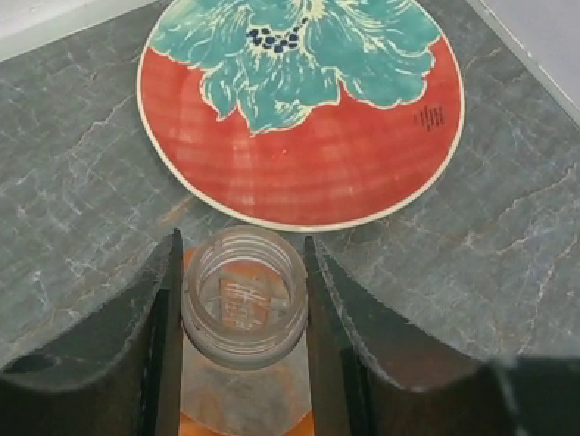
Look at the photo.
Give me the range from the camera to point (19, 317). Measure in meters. 0.334 m
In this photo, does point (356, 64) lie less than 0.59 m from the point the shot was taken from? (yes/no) Yes
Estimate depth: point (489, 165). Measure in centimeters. 40.1 cm
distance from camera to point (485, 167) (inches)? 15.8 in
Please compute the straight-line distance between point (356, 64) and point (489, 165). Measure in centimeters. 11.6 cm
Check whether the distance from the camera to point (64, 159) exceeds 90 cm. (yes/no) No
